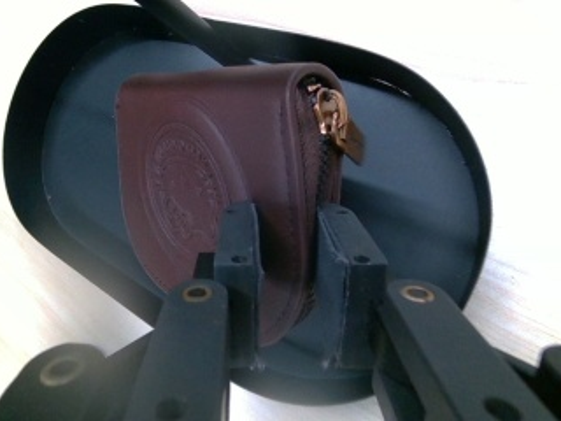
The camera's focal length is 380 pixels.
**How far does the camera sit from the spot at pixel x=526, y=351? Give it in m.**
Roughly 0.153 metres from the viewpoint.

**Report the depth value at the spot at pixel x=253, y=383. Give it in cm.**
That's 18.4 centimetres.

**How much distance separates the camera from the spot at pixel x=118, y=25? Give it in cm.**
I'd estimate 24.3 centimetres.

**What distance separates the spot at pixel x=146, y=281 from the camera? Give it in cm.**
The spot at pixel x=146, y=281 sits about 22.5 centimetres away.

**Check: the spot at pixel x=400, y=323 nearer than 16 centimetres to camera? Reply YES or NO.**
YES

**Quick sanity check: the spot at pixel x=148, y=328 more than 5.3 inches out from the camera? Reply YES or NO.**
YES

